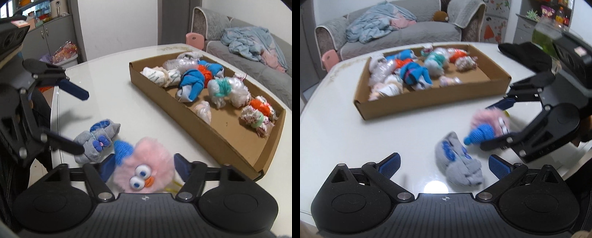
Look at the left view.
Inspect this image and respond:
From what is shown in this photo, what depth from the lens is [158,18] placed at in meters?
1.183

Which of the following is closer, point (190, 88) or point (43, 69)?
point (43, 69)

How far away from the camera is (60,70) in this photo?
17.7cm

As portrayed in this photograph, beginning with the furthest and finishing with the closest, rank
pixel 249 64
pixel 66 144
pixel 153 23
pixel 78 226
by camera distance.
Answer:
pixel 153 23, pixel 249 64, pixel 66 144, pixel 78 226

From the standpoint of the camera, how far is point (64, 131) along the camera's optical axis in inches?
8.47

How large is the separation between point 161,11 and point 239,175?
1.687 meters

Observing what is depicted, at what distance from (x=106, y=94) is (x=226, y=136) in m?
0.248

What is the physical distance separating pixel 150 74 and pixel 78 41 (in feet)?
4.747

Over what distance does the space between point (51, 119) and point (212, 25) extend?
148.3 cm

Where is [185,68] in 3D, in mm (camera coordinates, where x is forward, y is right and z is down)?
(290, 93, -132)

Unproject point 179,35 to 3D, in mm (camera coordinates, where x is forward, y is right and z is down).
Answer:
(1805, 559, -1454)

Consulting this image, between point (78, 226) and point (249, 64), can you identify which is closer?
point (78, 226)

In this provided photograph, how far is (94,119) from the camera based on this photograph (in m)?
0.231

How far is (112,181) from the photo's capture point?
0.155 m

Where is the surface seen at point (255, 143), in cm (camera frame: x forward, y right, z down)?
(17.9, 19.3, 3.1)

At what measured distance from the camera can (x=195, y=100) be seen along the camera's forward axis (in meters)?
0.254

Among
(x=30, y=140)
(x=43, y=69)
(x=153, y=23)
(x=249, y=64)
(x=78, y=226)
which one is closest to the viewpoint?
(x=78, y=226)

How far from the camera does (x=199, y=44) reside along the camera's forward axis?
3.408 ft

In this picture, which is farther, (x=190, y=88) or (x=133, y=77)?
(x=133, y=77)

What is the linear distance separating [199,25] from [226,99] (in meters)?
1.245

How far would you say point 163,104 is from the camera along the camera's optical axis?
0.230m

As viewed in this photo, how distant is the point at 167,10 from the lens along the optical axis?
1.603 meters

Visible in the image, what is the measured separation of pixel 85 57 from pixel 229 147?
1414 millimetres
